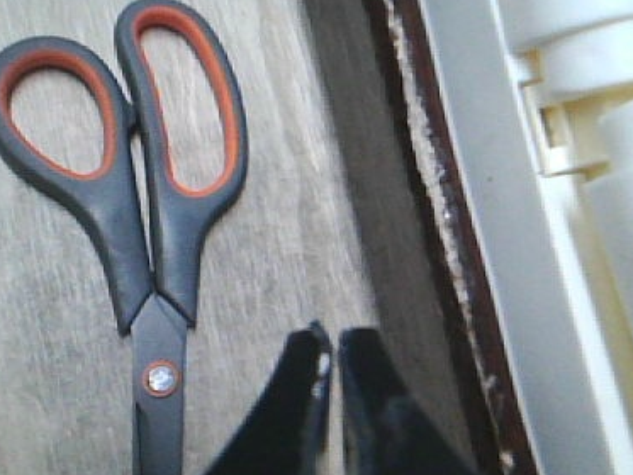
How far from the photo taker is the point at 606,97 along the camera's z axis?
0.172 meters

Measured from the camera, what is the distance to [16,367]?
0.242 meters

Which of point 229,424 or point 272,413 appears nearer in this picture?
point 272,413

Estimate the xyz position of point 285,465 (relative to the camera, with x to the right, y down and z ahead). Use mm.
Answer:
(-3, 22, 82)

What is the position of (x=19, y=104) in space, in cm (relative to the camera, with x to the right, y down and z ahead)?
(-9.0, -4.0, 25.3)

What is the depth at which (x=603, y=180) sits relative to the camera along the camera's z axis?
166 millimetres

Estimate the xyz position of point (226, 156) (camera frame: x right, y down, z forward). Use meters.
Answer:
(-0.029, -0.026, 0.266)

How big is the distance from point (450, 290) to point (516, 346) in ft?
0.069

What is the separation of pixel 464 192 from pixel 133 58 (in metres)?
0.118

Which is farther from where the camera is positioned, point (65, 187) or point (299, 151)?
point (299, 151)

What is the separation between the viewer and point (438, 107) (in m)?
0.205

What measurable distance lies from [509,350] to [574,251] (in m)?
0.032

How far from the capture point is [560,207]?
0.589ft

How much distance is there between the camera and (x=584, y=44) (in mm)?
169

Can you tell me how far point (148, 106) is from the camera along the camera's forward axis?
0.256 m

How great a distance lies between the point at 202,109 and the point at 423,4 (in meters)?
0.091

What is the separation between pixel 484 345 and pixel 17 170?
0.144 meters

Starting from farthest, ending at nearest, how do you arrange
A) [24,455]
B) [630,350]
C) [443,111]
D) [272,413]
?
[24,455]
[443,111]
[630,350]
[272,413]

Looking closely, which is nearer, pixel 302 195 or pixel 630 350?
pixel 630 350

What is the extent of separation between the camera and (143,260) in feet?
0.824

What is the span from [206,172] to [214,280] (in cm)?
3.5

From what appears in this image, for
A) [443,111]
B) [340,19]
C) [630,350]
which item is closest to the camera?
[630,350]

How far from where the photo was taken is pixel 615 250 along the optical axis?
0.167 meters
